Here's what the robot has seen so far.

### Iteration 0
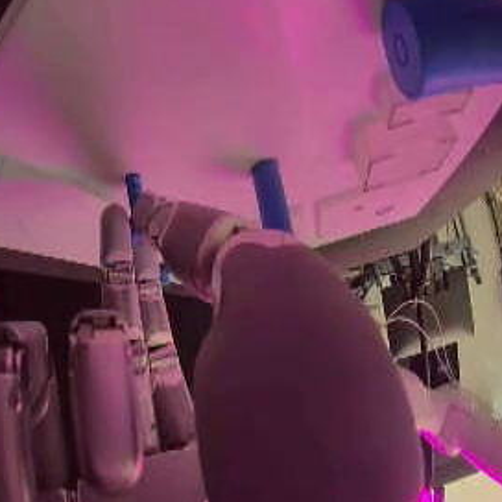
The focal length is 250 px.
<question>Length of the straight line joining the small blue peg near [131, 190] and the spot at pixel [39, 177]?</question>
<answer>Around 5.3 centimeters</answer>
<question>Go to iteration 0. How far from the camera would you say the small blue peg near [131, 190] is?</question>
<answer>Around 11.4 centimeters</answer>

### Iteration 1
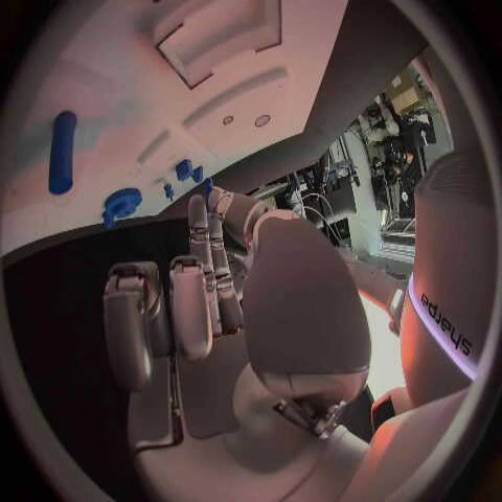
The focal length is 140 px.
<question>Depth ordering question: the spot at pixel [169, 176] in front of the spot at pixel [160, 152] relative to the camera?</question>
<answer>No</answer>
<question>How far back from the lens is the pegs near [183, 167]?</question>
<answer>Around 16.9 centimeters</answer>
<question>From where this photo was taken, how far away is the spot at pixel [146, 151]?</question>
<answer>Around 11.7 centimeters</answer>
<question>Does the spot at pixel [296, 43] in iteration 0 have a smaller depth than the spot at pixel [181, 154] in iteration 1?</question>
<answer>Yes</answer>
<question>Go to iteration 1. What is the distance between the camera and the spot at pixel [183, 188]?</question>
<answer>Around 27.6 centimeters</answer>
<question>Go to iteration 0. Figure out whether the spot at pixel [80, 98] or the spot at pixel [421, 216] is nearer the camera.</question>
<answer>The spot at pixel [80, 98]</answer>
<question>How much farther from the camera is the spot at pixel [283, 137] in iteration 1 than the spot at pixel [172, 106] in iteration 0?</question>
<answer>13.2 centimeters</answer>
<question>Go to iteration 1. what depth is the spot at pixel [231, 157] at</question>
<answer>Around 23.5 centimeters</answer>
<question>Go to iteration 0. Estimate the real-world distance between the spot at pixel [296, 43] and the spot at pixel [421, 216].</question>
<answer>Around 39.8 centimeters</answer>
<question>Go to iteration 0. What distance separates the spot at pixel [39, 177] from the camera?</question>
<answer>Around 9.9 centimeters</answer>
